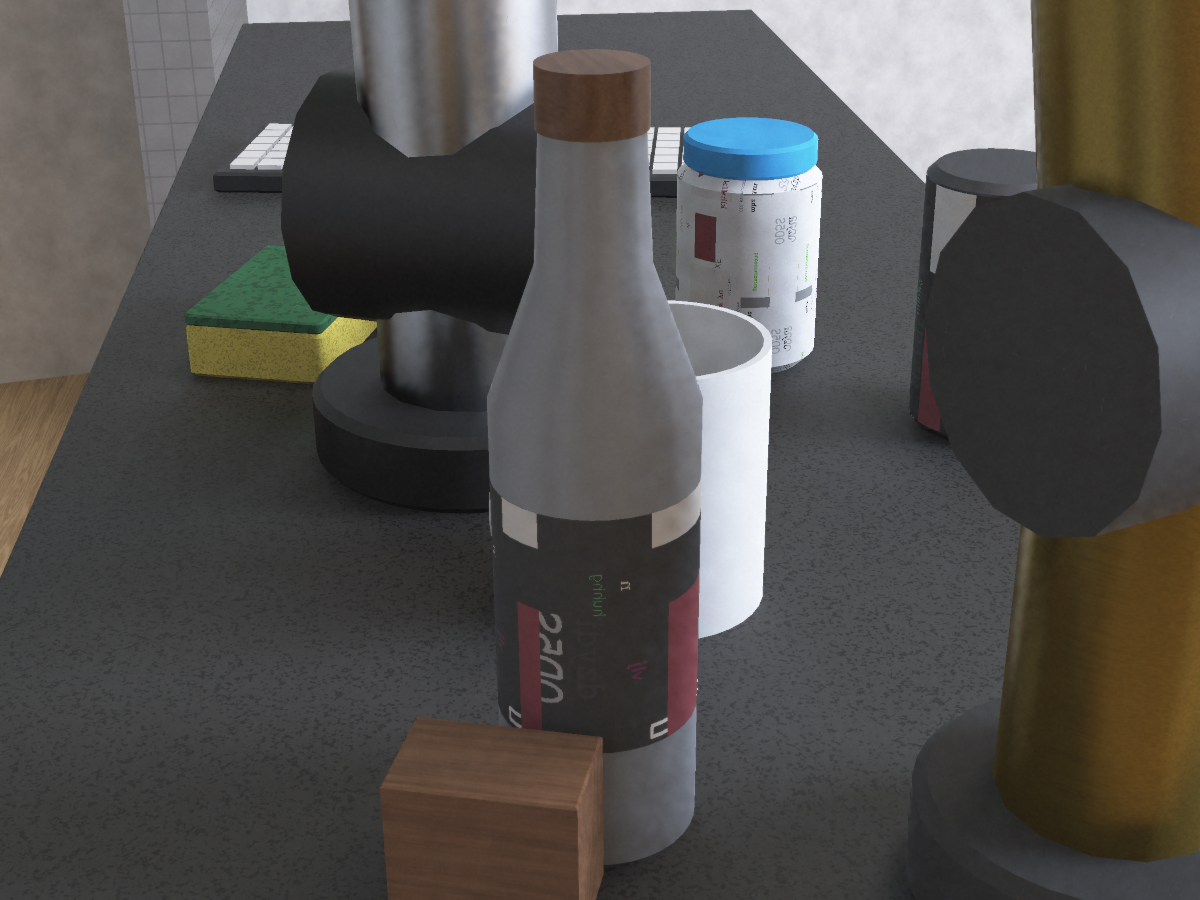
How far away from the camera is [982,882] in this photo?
0.45m

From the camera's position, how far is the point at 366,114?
0.68 meters

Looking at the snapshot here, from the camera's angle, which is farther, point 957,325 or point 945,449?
point 945,449

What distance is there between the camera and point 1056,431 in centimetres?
39.6

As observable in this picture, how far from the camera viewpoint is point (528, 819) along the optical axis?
0.45 meters

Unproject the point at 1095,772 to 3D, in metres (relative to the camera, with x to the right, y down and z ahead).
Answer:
(0.129, 0.084, 0.438)

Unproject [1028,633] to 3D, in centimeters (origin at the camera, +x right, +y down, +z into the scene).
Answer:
(11.2, 4.8, 44.3)

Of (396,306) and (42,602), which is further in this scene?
(396,306)

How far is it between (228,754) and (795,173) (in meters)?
0.40

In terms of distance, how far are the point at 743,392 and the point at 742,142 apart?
0.25 m

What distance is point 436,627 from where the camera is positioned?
24.57 inches

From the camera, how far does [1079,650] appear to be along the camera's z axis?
428 millimetres

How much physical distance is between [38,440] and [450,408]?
2.30m

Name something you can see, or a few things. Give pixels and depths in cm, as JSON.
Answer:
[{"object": "jar", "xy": [752, 226], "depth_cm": 80.2}, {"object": "block", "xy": [493, 814], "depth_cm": 45.1}]

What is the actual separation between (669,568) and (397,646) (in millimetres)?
177

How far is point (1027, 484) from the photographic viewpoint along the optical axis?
1.342ft

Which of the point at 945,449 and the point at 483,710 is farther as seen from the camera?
the point at 945,449

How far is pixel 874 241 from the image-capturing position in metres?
1.03
